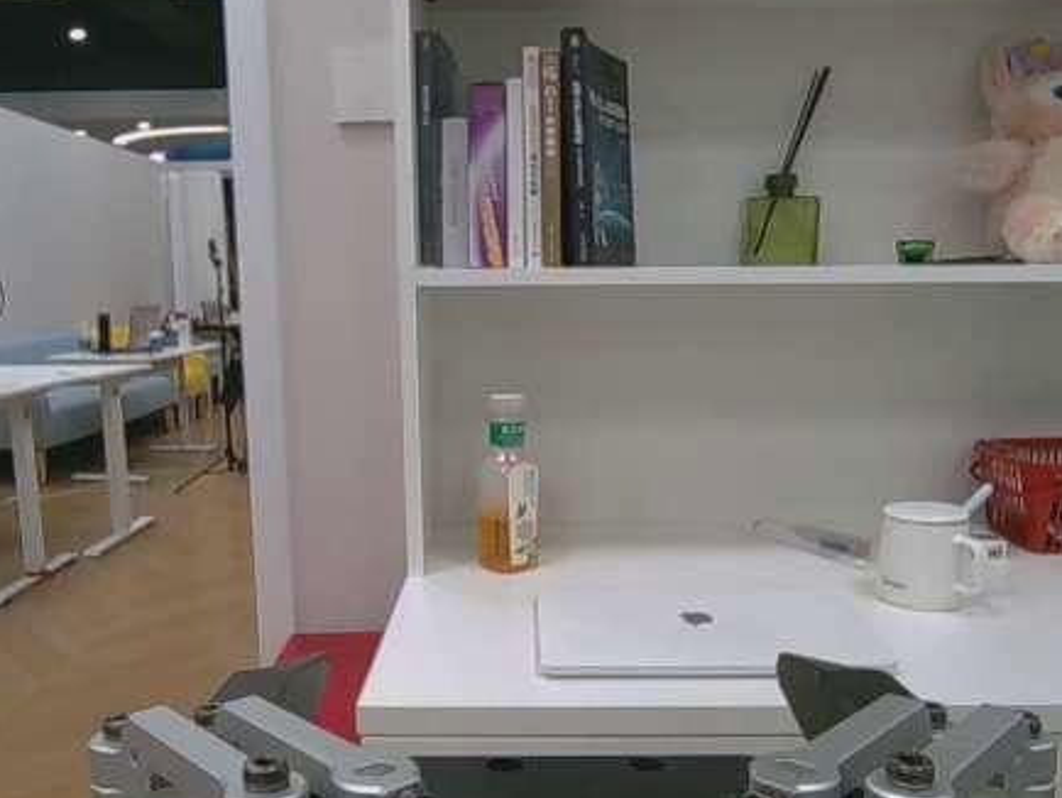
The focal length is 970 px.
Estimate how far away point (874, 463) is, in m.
1.307
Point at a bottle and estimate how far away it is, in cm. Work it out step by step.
Pixel: (510, 481)
Edges: (508, 395), (508, 571)
Apparent span = 571 − 395 = 176 px
Physical span ≈ 20.4 cm
Depth = focal length × physical span ÷ apparent span = 970 × 20.4 ÷ 176 = 112.4 cm
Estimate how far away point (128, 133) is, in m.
7.035
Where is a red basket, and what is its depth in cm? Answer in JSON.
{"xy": [1058, 500], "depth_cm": 113.4}
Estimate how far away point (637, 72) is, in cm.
121.9
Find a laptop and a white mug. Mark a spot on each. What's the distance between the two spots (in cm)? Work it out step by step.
Laptop: at (590, 632), depth ≈ 89.4 cm
White mug: at (933, 566), depth ≈ 95.9 cm
Difference across the image ≈ 35.2 cm
Depth difference = 95.9 − 89.4 = 6.5 cm
Distance = √(difference across the image² + depth difference²) = √(35.2² + 6.5²) = 35.8 cm
